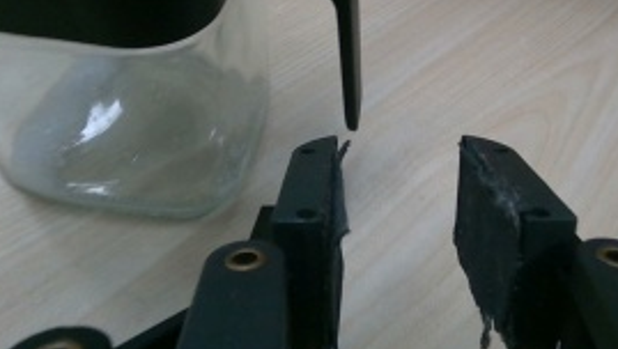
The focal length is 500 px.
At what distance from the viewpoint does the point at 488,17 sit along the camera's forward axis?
0.719 feet

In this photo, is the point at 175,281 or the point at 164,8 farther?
the point at 175,281

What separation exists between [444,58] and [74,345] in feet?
0.58

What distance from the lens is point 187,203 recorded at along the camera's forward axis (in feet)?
0.51

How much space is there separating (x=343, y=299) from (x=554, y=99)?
0.395ft

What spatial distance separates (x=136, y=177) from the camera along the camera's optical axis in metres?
0.16

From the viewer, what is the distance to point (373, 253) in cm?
14.9

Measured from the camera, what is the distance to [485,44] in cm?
20.8

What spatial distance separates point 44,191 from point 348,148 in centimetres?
9.3

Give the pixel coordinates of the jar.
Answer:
[106,86]

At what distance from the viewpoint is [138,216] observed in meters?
0.15

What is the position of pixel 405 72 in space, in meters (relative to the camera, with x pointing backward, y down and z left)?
(-0.195, -0.041, -0.039)

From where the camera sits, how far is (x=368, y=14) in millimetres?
216

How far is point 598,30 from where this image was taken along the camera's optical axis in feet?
0.72

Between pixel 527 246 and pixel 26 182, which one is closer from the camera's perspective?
pixel 527 246

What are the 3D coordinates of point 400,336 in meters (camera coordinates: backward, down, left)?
(-0.135, 0.043, -0.025)

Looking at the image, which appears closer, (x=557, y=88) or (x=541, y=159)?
(x=541, y=159)

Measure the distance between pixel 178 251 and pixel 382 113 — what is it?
0.09 metres
